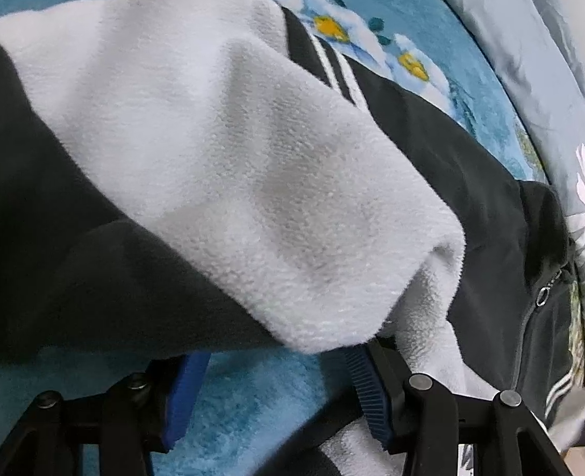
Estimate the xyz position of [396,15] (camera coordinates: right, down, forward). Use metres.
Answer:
(0.088, -0.180, 0.204)

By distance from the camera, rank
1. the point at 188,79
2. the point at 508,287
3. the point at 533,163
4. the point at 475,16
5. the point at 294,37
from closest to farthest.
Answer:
the point at 188,79 < the point at 294,37 < the point at 508,287 < the point at 475,16 < the point at 533,163

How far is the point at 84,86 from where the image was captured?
8.7 cm

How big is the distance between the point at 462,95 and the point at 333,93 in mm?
200

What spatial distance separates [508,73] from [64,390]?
0.467 m

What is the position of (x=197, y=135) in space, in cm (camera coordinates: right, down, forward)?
(-3.2, -3.5, 10.2)

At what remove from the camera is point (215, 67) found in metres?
0.103

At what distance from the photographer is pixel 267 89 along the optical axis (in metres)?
0.103

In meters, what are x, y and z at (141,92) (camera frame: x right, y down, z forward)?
(-0.052, -0.051, 0.093)

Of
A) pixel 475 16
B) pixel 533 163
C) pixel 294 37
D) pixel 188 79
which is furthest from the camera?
pixel 533 163

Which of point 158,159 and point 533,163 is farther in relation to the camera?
point 533,163

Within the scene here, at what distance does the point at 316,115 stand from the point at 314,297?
0.059 metres

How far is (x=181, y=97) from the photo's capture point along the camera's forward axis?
0.323 feet

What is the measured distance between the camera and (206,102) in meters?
0.102

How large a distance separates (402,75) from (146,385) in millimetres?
228

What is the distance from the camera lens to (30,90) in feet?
0.254

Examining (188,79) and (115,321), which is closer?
(115,321)

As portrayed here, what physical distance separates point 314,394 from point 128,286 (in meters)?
0.104

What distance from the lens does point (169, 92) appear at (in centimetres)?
9.6

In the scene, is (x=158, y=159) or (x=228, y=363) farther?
(x=228, y=363)

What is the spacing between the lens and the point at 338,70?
14.9 centimetres

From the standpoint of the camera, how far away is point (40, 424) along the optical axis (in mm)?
49

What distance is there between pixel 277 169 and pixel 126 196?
2.03 inches
